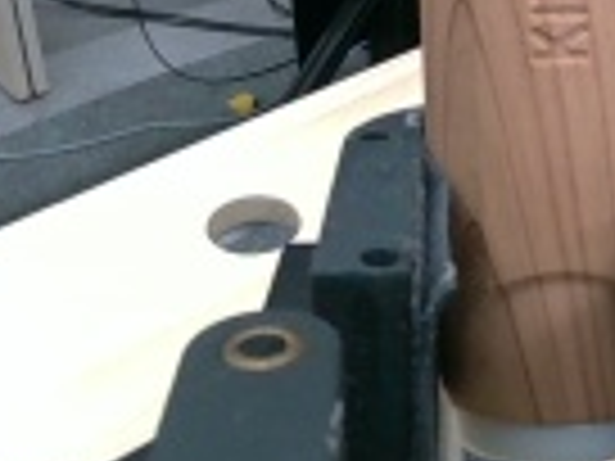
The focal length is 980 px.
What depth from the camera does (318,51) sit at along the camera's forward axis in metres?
1.545

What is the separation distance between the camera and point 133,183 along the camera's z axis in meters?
0.579

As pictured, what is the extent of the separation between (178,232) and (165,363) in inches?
3.71

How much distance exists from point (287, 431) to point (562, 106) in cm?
4.1

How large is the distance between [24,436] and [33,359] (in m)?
0.043

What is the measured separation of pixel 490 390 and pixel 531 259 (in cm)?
1.4

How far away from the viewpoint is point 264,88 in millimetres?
1909

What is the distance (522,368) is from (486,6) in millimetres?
35

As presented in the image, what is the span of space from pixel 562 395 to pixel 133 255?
45.0 centimetres

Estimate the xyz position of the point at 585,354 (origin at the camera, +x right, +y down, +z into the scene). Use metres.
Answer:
(0.027, 0.012, 0.093)

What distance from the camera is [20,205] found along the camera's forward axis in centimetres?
166.0

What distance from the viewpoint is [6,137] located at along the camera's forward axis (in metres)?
1.805

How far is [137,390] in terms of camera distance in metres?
0.459

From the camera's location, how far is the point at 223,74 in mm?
1951

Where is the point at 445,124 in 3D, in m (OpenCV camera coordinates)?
(0.013, -0.010, 0.093)

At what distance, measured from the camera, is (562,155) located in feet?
0.291

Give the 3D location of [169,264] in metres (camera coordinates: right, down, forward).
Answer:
(-0.068, 0.016, 0.525)

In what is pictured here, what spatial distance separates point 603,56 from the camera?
0.087m
